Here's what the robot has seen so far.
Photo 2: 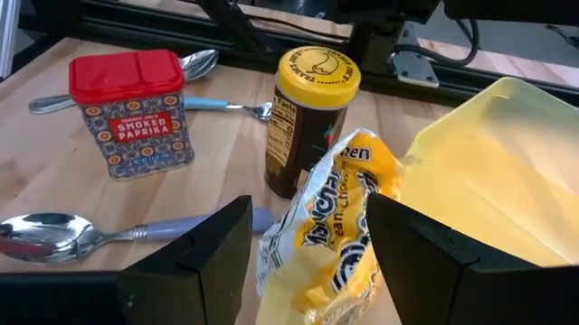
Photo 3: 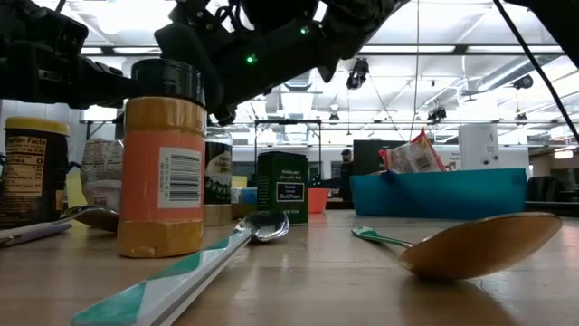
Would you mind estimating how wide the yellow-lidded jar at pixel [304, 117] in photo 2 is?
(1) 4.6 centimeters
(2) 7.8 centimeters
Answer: 1
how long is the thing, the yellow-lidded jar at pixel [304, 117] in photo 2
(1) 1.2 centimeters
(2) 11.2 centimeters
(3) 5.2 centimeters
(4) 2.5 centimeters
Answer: 2
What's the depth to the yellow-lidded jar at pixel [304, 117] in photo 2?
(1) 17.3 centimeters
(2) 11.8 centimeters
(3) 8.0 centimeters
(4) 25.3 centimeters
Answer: 1
